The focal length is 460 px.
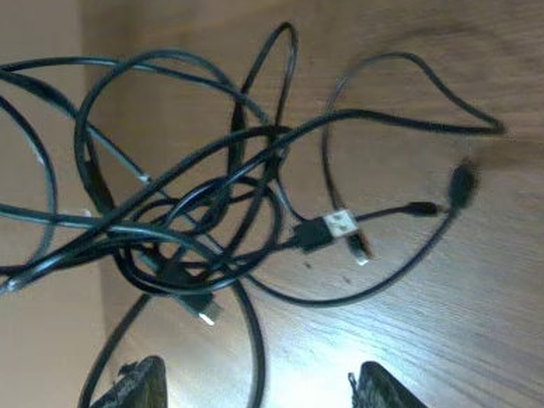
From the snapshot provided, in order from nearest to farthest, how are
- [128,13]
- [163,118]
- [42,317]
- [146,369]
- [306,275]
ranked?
[146,369], [306,275], [163,118], [128,13], [42,317]

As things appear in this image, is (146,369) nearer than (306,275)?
Yes

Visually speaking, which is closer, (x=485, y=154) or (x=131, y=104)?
(x=485, y=154)

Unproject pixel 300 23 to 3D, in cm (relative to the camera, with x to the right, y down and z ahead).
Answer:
(2.2, -14.1, 35.8)

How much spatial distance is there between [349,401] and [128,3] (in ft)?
1.860

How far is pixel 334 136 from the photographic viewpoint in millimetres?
344

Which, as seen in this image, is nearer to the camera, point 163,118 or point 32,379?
point 163,118

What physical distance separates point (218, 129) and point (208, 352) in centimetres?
27.8

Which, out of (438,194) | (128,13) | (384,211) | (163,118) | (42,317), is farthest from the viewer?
(42,317)

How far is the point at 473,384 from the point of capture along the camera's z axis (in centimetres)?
27.6

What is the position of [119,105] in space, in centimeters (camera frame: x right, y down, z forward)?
(-23.3, -15.0, 69.7)

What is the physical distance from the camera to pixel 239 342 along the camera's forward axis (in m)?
0.498

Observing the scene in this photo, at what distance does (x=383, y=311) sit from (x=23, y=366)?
801mm

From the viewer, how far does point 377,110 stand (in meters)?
0.308

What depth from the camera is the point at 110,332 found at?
0.910 m

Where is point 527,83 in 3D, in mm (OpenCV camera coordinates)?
(129, -61, 232)

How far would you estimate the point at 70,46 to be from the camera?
0.827m

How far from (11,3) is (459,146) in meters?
0.808

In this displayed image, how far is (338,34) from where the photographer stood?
0.328 meters

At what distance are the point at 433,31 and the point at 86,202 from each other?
0.761 meters

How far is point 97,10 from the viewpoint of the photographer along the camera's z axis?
723 mm

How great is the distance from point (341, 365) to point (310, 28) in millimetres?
268

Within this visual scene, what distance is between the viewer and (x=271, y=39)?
384mm
